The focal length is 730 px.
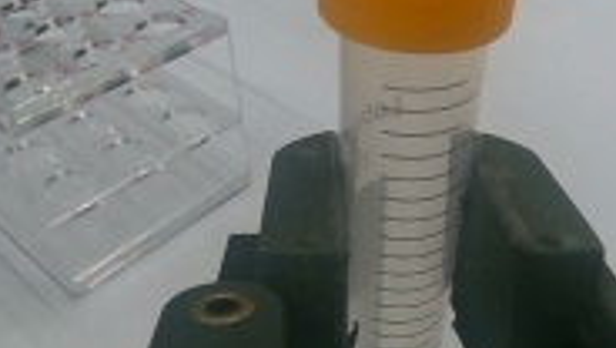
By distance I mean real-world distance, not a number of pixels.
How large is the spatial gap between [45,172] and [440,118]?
8.78 inches

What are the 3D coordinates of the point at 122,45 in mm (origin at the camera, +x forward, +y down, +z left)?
(239, -41, 59)

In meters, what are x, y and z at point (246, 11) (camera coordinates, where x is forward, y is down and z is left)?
(0.397, -0.087, 0.033)

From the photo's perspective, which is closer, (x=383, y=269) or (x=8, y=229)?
(x=383, y=269)

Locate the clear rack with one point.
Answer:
(55, 88)

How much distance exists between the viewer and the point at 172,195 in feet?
0.932

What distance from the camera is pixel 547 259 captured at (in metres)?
0.068

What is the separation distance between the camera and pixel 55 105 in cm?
21.2

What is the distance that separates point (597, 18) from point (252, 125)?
193 mm

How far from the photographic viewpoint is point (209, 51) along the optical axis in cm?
36.6

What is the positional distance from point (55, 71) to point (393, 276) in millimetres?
172

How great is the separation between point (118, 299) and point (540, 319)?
0.654 feet

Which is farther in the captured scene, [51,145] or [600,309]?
[51,145]

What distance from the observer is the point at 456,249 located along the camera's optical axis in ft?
0.291

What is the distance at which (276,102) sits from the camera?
331 millimetres

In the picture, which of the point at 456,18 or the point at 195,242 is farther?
the point at 195,242

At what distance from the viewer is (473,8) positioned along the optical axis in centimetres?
6.6

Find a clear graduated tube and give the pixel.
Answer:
(406,219)

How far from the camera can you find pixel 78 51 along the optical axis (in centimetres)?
24.0
